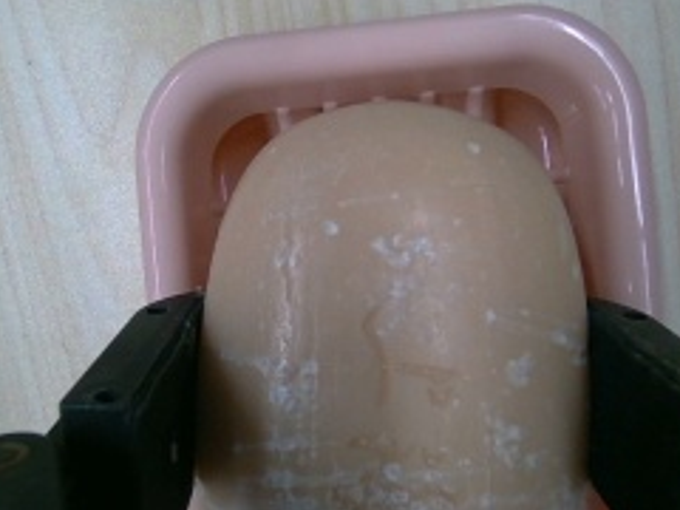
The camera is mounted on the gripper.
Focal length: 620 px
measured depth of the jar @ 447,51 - Not found.
